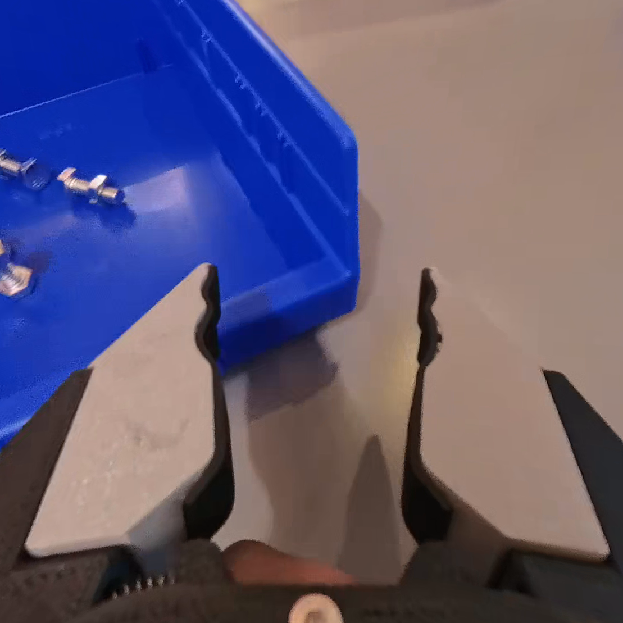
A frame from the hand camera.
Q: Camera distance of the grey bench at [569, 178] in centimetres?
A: 26.8 centimetres
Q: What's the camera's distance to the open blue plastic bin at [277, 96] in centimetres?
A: 18.2 centimetres
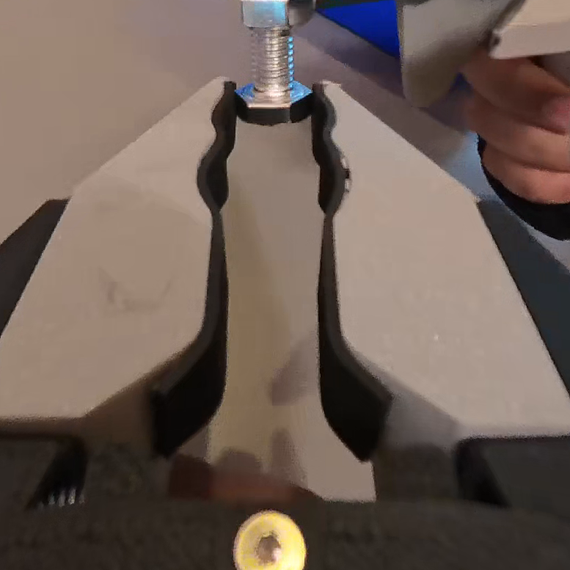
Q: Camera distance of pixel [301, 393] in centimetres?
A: 20.9 centimetres
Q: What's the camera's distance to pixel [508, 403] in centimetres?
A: 7.1 centimetres
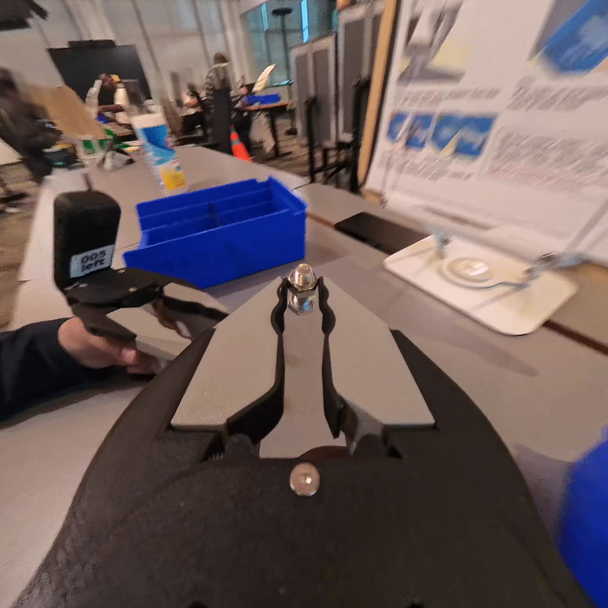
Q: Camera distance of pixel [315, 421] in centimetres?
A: 25.7 centimetres
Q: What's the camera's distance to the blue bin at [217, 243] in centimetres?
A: 39.3 centimetres
